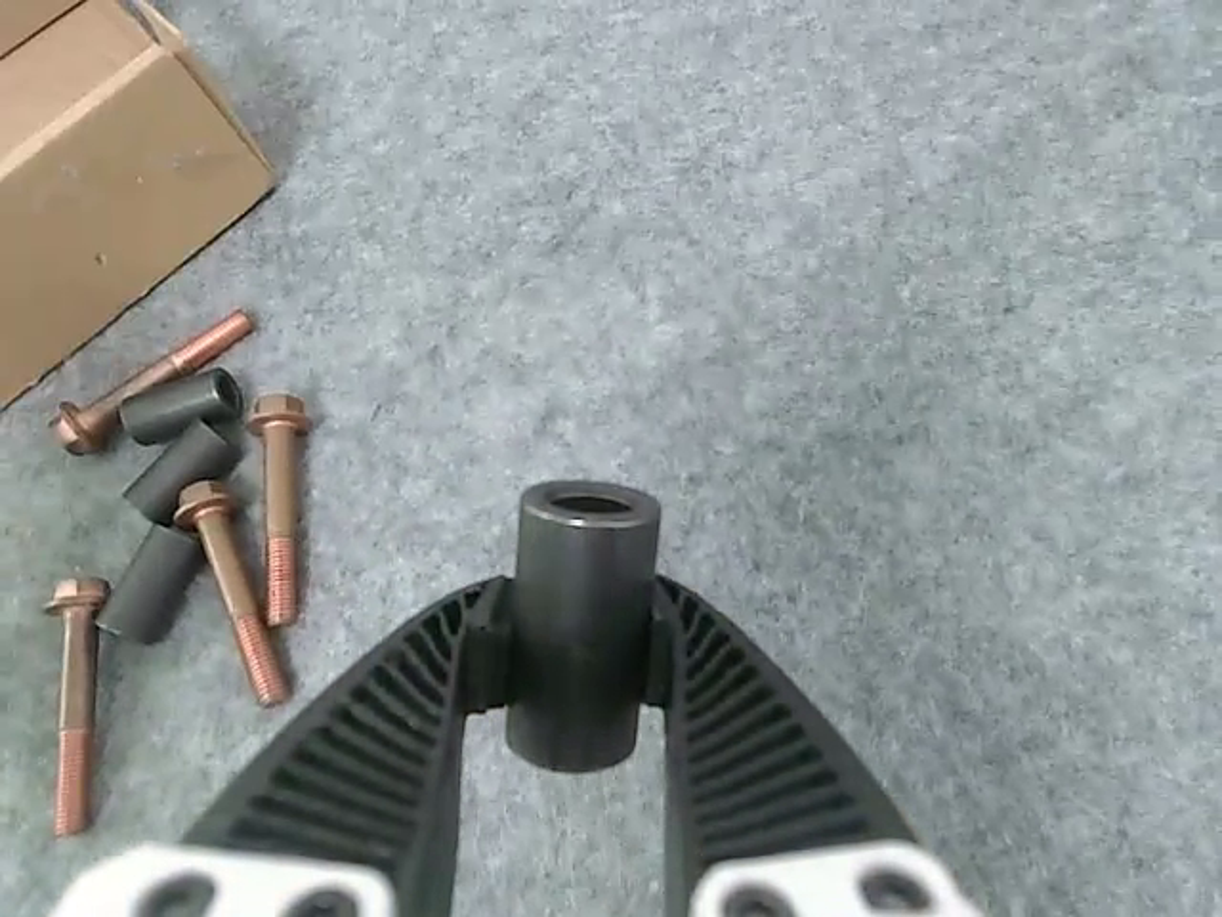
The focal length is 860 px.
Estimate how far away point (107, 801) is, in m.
0.253
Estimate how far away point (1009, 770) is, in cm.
21.7
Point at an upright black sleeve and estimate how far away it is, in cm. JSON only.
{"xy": [585, 572], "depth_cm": 11.6}
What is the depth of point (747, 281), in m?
0.286
